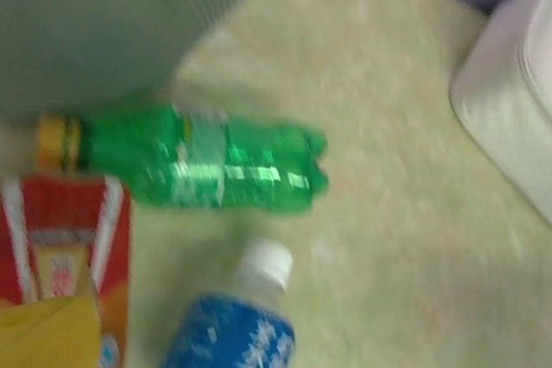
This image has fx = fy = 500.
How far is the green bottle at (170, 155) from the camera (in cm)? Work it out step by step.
Real size ≈ 15.4 cm
Edge pixels: (38, 148), (318, 164)
Apparent size = sqrt((318 - 38)^2 + (164 - 148)^2) = 280 px
Depth = focal length * real size / apparent size = 500 * 15.4 / 280 = 27.5 cm
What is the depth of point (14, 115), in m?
0.264
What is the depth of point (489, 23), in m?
0.576
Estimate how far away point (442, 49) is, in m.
0.531
